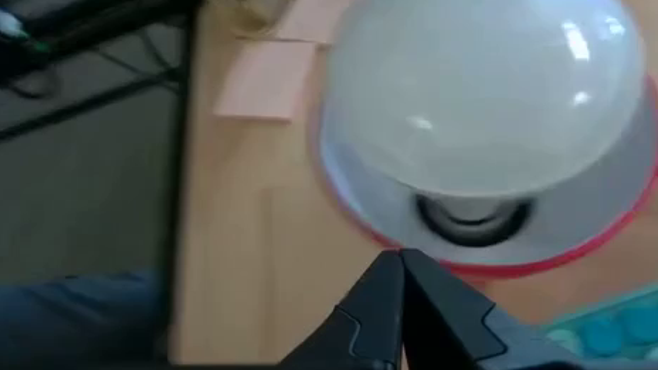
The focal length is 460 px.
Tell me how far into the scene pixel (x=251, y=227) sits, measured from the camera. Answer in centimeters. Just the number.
34.8
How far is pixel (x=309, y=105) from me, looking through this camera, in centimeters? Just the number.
37.9
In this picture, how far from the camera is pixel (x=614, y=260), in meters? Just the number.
0.236
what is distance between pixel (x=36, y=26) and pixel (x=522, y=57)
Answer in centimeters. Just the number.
58.7
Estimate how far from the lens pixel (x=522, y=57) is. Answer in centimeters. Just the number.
12.6
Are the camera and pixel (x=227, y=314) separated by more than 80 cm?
Nope.
